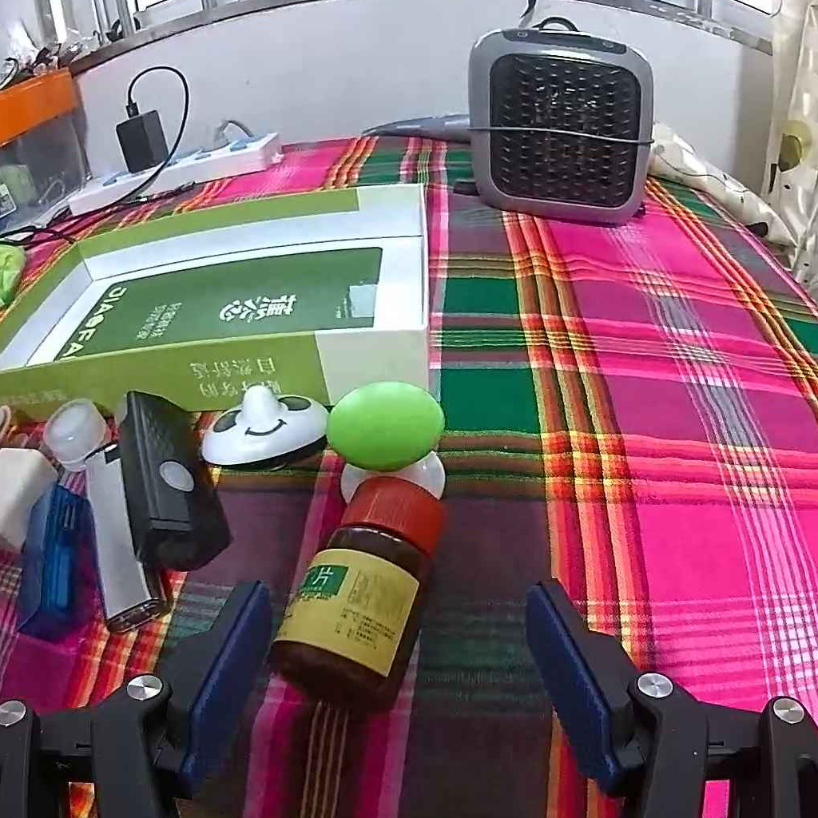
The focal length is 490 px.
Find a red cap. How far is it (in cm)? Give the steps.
Pixel: (387, 502)
Opposite edges: (353, 496), (442, 526)
Apparent size = √((442 - 353)² + (526 - 496)²) = 94 px
Real size ≈ 2.4 cm
Distance from the camera = focal length × real size / apparent size = 490 × 2.4 / 94 = 12.5 cm
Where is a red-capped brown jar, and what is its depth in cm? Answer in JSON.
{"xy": [351, 625], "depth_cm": 9.8}
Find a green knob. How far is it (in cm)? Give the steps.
Pixel: (382, 427)
Opposite edges: (327, 426), (443, 426)
Apparent size = 443 - 327 = 116 px
Real size ≈ 3.3 cm
Distance from the camera = focal length × real size / apparent size = 490 × 3.3 / 116 = 13.9 cm
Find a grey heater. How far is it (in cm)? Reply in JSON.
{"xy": [559, 106], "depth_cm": 22.3}
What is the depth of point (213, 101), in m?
0.532
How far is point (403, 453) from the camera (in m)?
0.131
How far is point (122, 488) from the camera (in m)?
0.155
